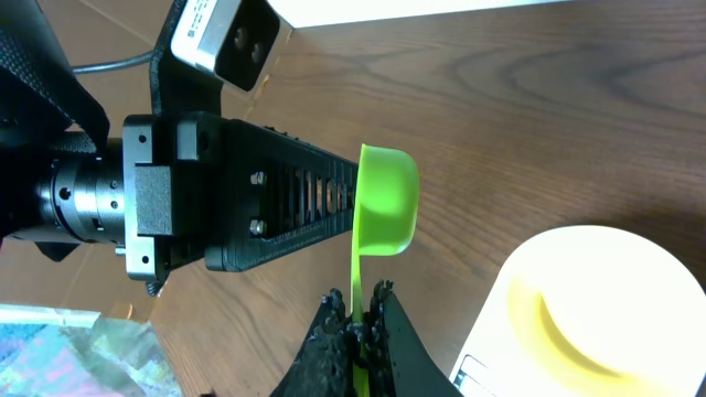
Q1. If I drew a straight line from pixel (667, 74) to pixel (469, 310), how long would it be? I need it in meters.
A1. about 0.299 m

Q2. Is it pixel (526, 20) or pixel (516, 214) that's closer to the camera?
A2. pixel (516, 214)

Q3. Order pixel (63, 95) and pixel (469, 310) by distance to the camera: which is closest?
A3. pixel (63, 95)

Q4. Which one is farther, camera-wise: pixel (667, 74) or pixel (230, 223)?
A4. pixel (667, 74)

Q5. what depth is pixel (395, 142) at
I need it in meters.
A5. about 0.534 m

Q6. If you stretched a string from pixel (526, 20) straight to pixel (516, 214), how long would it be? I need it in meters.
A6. about 0.263 m

